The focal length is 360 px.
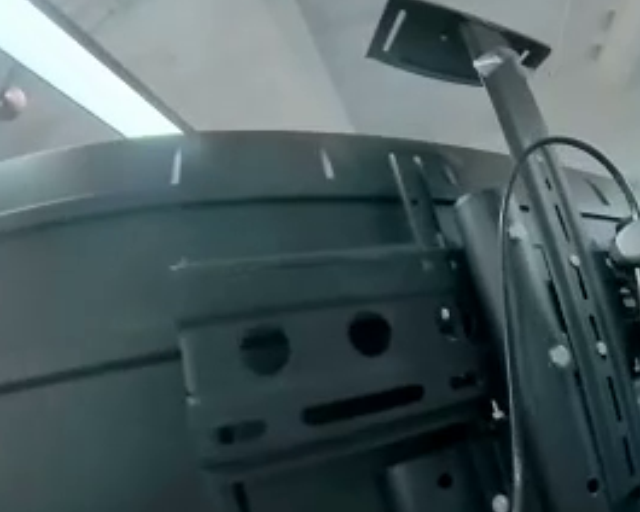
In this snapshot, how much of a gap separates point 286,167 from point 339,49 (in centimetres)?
171.8

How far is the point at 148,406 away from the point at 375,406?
0.186 m

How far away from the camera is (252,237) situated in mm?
368

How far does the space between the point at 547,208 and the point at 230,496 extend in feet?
1.262

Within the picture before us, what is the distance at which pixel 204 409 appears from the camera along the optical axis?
0.212m

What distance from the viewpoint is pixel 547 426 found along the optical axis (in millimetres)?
186

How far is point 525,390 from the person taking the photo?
0.202 m

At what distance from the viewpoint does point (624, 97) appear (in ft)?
5.745

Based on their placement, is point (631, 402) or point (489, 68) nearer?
point (631, 402)

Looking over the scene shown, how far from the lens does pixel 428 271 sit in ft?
0.899

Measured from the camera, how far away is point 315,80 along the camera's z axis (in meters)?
1.826

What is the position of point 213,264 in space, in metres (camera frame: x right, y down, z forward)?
(-0.069, 0.004, 0.256)

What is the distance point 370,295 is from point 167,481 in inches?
8.38

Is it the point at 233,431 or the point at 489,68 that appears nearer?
the point at 233,431

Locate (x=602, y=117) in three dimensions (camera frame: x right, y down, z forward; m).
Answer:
(1.524, -0.939, 1.746)

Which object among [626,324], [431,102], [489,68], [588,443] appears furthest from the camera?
[431,102]

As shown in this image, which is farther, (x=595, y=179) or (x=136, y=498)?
(x=595, y=179)

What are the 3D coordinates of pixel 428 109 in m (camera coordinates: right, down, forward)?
(0.621, -0.946, 2.290)

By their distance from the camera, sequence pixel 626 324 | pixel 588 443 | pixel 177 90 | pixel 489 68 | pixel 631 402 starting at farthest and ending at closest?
pixel 177 90 > pixel 489 68 > pixel 626 324 > pixel 631 402 > pixel 588 443

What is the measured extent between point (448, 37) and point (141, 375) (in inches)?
21.33

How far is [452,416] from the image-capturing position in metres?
0.228

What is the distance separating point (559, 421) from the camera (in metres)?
0.184

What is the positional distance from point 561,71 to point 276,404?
261.1 cm
